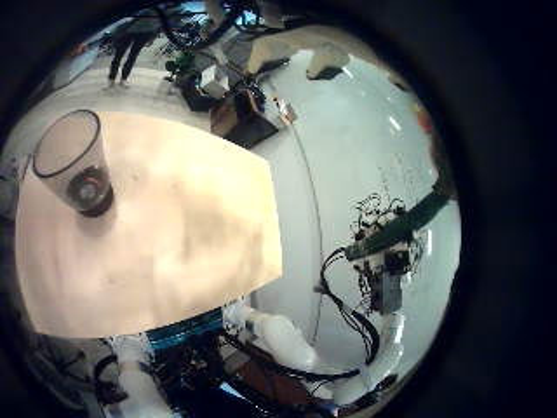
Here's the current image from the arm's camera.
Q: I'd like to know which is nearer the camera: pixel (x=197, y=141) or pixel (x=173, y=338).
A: The nearer one is pixel (x=173, y=338).
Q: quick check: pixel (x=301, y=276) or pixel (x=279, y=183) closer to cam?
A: Pixel (x=301, y=276) is nearer the lens.
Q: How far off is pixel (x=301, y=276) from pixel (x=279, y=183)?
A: Best guess: 94.7 cm.
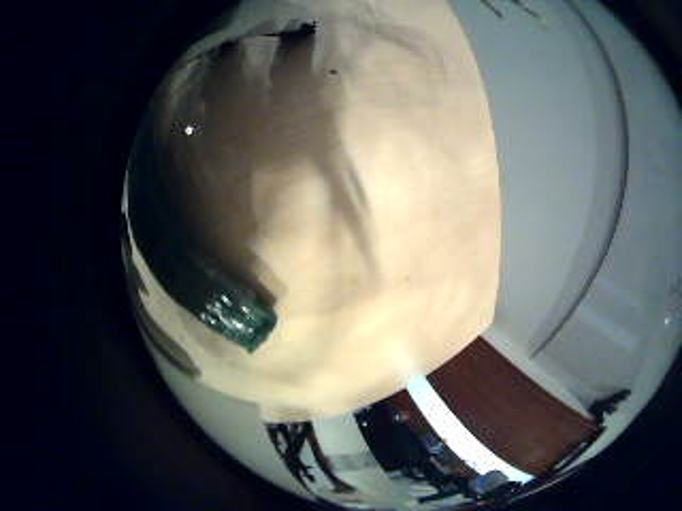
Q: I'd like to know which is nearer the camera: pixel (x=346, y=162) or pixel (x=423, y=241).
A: The nearer one is pixel (x=346, y=162).
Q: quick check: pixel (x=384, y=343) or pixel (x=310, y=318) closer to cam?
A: Pixel (x=310, y=318) is nearer the lens.
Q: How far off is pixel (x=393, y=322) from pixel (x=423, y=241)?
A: Best guess: 6.4 cm.
